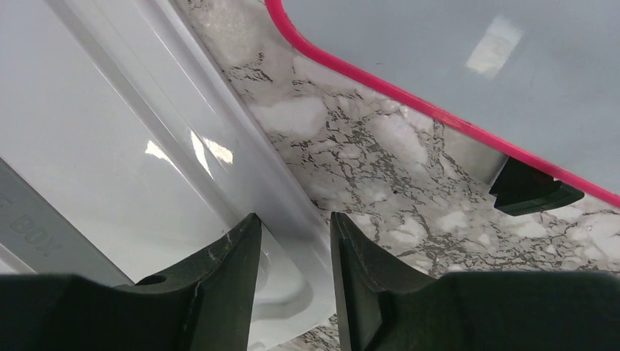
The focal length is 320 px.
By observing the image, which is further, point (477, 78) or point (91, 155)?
point (91, 155)

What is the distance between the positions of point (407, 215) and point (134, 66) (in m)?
0.142

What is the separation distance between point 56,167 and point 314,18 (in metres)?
0.129

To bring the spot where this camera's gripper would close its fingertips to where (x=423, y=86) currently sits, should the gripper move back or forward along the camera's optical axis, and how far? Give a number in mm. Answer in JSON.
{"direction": "back", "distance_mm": 38}

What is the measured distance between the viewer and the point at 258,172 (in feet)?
0.467

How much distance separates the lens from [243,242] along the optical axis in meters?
0.104

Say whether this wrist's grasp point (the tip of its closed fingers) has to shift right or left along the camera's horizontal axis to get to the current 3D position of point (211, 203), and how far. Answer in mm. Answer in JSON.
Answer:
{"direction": "left", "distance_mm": 40}

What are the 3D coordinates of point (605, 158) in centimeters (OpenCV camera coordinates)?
(10.9, -0.8, 11.6)

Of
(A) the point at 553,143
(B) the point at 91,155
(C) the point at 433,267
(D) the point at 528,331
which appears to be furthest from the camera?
(C) the point at 433,267

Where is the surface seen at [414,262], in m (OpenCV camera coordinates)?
(0.056, 0.046, 0.175)

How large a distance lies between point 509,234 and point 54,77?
22.8cm

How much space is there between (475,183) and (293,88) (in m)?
0.103

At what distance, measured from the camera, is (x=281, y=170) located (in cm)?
14.6

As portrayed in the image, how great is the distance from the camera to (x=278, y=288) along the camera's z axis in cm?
16.5

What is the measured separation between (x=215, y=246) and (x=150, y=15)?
9.2 cm

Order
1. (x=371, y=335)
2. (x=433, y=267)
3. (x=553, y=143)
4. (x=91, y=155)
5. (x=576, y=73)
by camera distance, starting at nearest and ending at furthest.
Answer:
(x=371, y=335) → (x=576, y=73) → (x=553, y=143) → (x=91, y=155) → (x=433, y=267)

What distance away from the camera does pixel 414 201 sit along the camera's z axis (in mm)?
162

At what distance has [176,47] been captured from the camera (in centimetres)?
12.4

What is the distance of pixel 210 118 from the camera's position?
0.133m

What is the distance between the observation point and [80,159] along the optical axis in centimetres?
13.8

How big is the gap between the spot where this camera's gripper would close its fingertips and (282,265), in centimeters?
2.8

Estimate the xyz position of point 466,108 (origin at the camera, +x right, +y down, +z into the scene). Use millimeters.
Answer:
(56, -26, 115)

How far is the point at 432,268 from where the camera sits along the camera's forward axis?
0.583 ft

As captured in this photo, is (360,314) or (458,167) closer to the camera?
(360,314)

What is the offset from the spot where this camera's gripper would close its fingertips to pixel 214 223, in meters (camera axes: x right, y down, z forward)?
(-0.040, 0.002, 0.002)

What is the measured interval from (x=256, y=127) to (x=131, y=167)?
5.8cm

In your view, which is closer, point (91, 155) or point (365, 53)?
point (365, 53)
